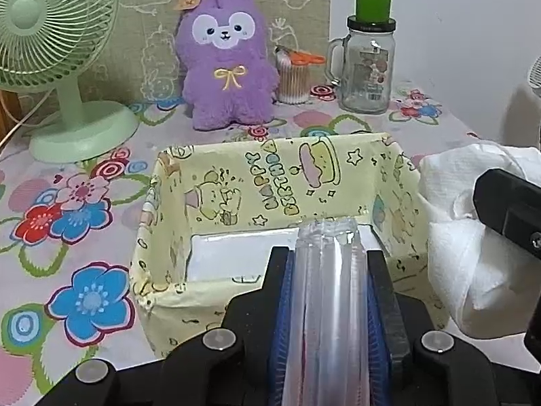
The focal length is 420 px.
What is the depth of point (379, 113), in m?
0.630
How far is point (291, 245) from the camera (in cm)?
35.0
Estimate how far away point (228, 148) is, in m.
0.328
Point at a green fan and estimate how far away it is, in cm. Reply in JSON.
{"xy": [37, 31], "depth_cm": 36.1}
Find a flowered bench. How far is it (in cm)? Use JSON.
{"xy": [47, 221], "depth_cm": 37.4}
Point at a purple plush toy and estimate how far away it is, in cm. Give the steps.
Location: (227, 58)
Edge pixels: (180, 64), (267, 51)
Size in the image = sqrt((267 - 180)^2 + (64 - 51)^2) = 88 px
Physical size: about 12.6 cm
Depth = focal length * physical size / size in the image = 420 * 12.6 / 88 = 60.1 cm
